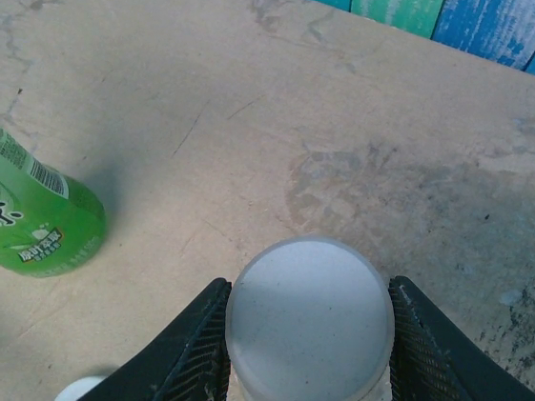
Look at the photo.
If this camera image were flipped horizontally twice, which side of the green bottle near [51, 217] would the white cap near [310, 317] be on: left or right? right
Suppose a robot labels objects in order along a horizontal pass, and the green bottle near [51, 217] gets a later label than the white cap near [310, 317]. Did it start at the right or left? right
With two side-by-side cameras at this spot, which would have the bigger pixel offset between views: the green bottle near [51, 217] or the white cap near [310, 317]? the white cap
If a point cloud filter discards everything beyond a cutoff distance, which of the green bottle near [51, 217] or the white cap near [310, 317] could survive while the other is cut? the white cap
